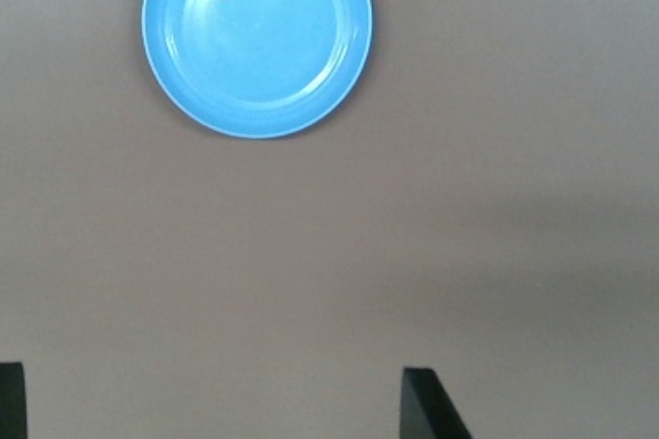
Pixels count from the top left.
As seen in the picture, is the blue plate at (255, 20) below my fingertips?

no

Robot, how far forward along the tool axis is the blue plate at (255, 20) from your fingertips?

about 16.6 inches

